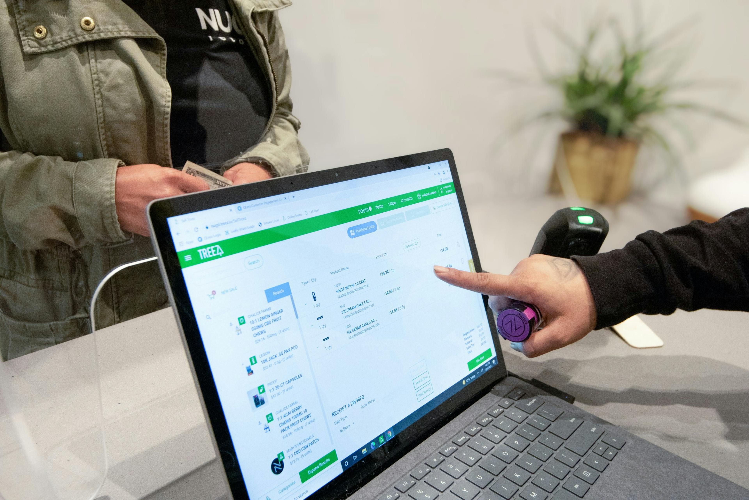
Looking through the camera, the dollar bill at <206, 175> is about 79.2 centimetres away.
